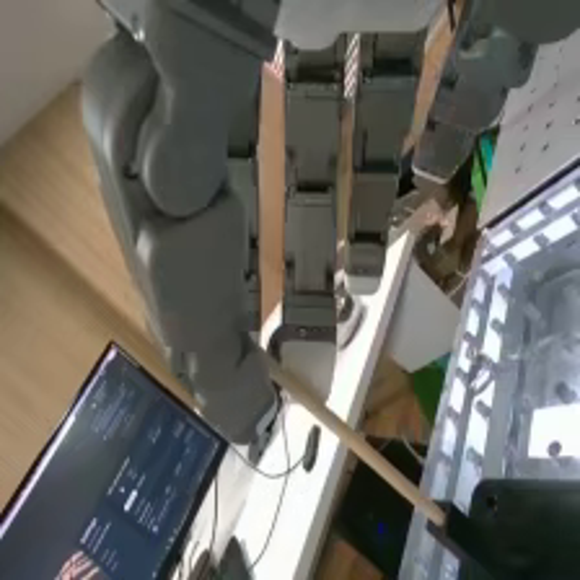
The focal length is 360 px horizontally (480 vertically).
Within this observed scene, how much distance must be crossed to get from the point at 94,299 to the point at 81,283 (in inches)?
4.61

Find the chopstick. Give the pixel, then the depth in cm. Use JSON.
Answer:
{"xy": [356, 444], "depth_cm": 14.7}

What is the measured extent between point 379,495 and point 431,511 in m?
0.754

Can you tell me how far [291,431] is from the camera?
2.407 feet

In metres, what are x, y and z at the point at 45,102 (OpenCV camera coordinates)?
(-1.785, -1.009, 2.528)

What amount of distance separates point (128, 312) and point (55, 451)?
6.115 ft

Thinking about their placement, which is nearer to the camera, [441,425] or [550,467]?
[550,467]

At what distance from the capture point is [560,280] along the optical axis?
22.1 cm

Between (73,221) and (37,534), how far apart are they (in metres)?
2.160

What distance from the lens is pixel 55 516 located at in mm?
712

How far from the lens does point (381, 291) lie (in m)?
0.670

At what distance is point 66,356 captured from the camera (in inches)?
91.21

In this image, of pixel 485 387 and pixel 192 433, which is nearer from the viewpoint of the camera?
pixel 485 387

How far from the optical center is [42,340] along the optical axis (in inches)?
89.98

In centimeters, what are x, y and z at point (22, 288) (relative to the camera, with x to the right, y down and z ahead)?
(-177.0, 0.1, 229.2)

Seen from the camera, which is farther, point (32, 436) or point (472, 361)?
point (32, 436)

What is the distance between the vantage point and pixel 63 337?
7.639ft

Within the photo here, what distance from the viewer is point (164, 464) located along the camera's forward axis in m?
0.768
